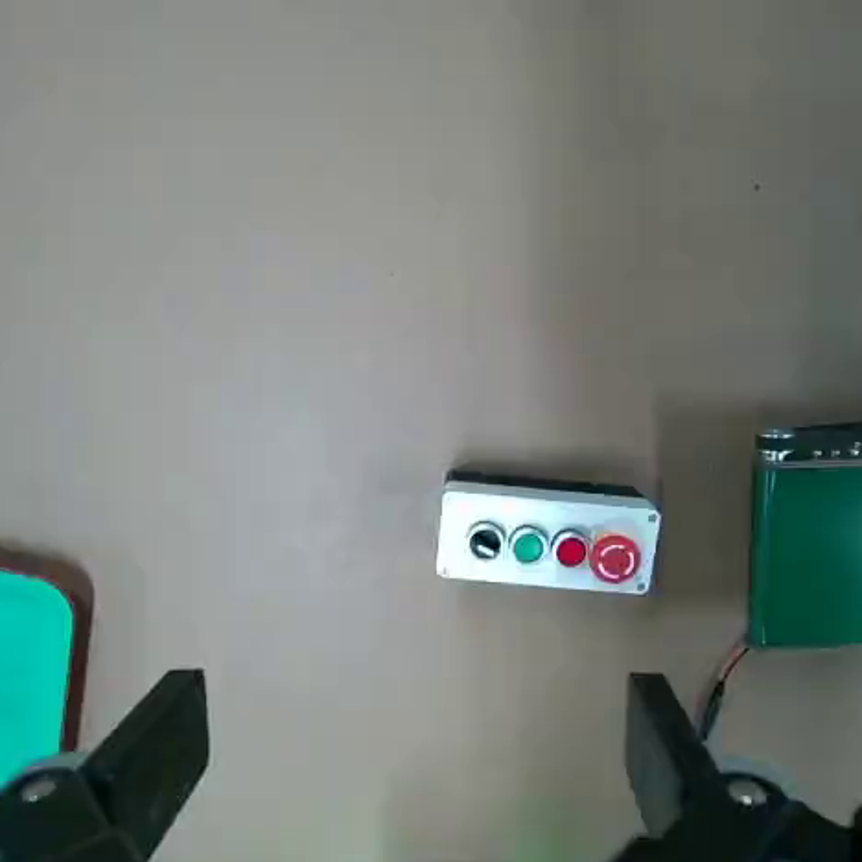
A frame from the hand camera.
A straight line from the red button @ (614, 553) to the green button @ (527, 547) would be 0.066 m long.
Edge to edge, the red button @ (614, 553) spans 0.038 m.
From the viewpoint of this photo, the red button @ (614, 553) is 0.544 m away.
